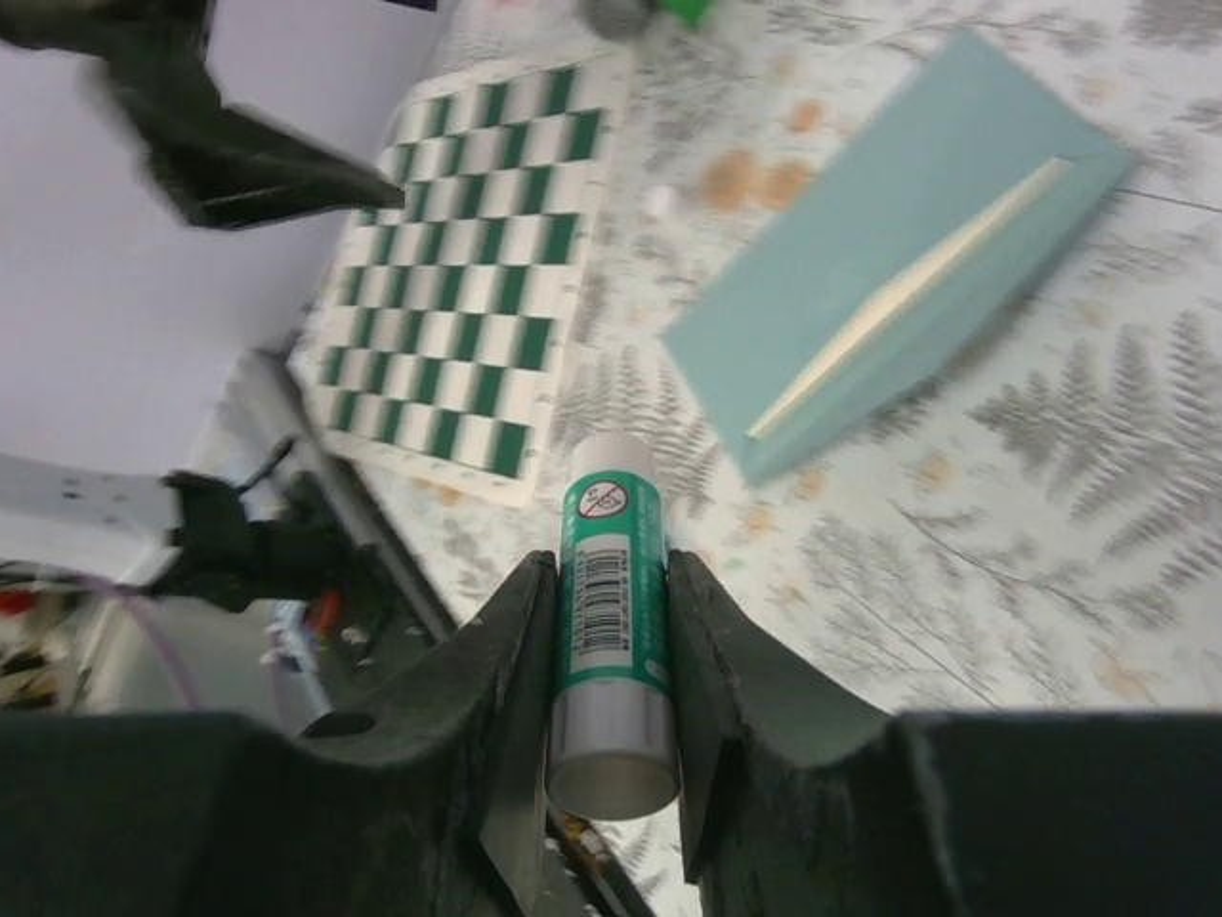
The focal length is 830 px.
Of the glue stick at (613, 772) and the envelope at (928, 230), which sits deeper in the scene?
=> The envelope lies farther out.
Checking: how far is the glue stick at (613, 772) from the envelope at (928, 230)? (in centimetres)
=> Straight line: 35.4 cm.
